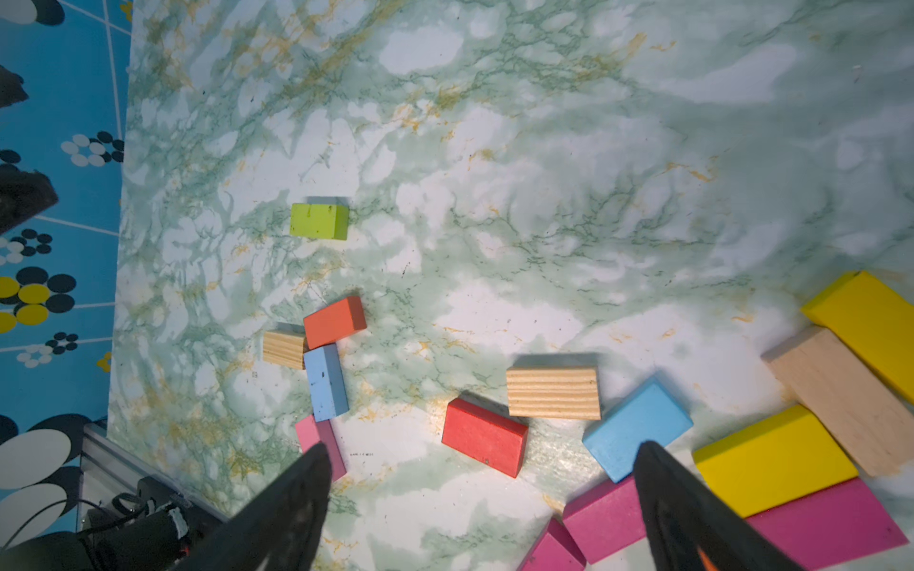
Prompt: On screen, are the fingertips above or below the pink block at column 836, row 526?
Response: above

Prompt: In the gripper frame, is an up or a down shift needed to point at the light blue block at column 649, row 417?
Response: down

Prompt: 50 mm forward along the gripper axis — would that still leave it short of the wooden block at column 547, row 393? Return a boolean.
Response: true

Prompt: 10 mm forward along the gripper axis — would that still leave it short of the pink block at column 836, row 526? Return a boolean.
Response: true

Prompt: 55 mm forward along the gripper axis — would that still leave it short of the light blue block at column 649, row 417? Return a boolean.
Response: true

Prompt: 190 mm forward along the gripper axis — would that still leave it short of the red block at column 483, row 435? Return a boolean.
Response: false

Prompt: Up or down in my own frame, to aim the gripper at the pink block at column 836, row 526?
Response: down

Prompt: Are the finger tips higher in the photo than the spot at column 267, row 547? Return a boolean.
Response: true

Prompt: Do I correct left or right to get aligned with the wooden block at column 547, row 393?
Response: right

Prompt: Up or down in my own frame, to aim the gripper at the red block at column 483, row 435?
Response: down

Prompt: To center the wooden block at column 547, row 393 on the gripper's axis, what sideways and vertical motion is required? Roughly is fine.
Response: 0.05 m to the right, then 0.06 m down

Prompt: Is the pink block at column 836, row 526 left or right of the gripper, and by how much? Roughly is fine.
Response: 0.17 m to the right

